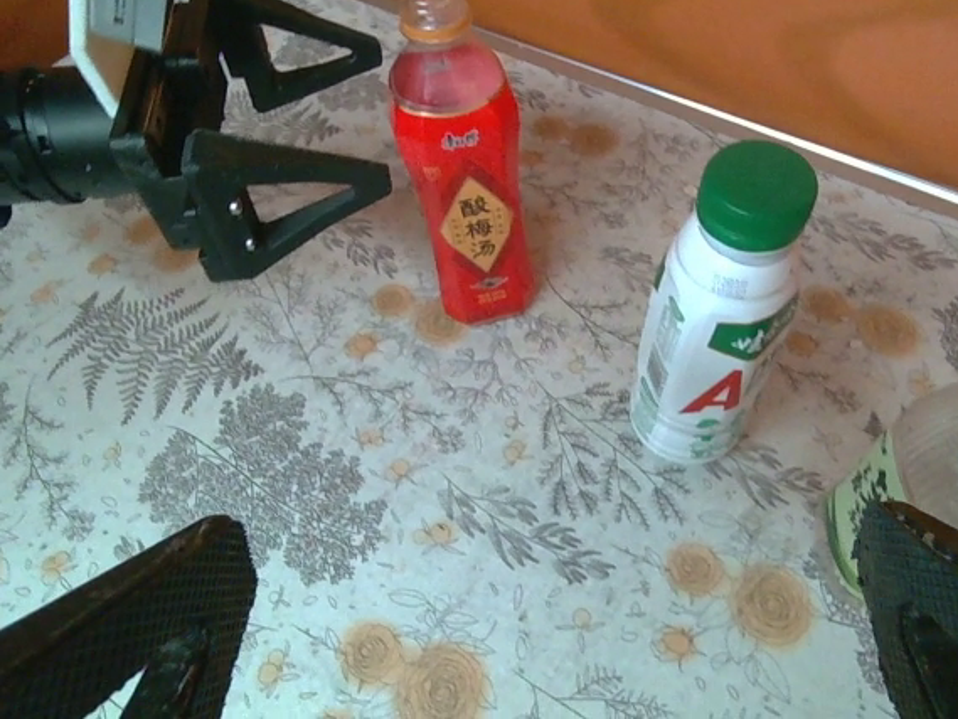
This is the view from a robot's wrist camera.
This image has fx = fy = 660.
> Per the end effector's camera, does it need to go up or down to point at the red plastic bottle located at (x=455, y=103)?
up
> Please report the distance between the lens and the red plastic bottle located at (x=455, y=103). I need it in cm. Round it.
30 centimetres
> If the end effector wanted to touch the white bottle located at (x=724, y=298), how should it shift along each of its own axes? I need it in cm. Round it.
7 centimetres right, 3 centimetres down and 16 centimetres forward
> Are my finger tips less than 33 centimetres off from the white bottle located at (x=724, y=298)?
yes
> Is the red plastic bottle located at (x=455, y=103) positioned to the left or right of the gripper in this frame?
left
